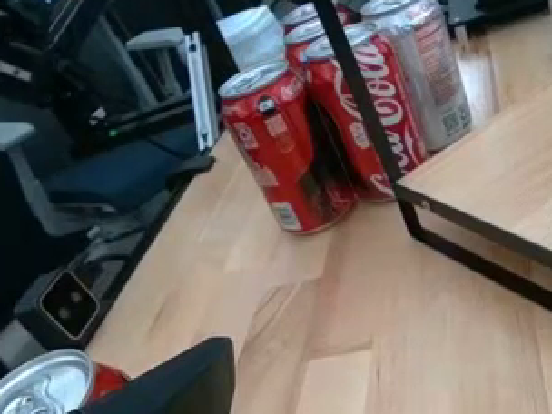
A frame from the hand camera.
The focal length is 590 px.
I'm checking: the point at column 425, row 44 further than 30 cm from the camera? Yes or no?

yes

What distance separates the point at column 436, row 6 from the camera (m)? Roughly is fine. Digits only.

0.45

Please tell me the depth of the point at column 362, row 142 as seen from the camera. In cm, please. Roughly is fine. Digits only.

43

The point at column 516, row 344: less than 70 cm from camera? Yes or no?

yes

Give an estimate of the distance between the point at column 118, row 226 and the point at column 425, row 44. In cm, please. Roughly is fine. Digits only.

36

